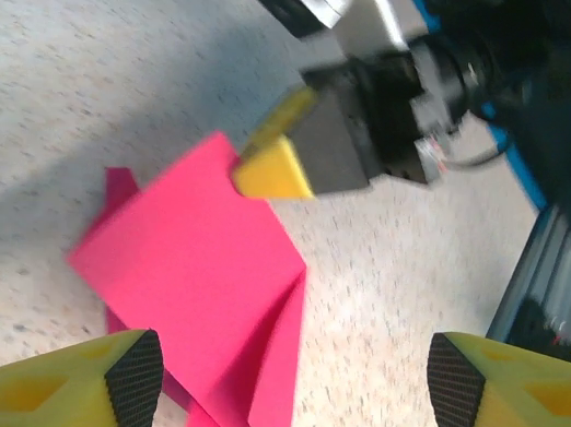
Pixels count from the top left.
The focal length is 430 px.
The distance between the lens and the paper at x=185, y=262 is 0.202 m.
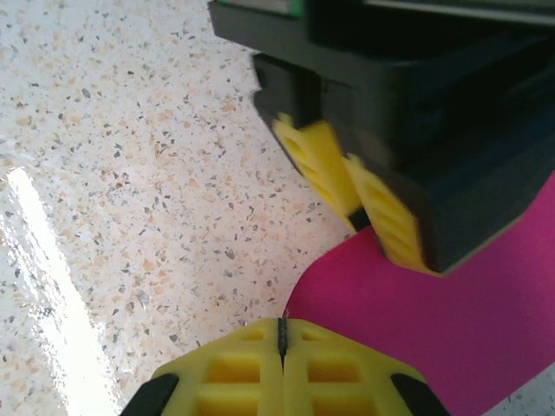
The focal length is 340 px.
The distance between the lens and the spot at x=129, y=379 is 0.130 m.
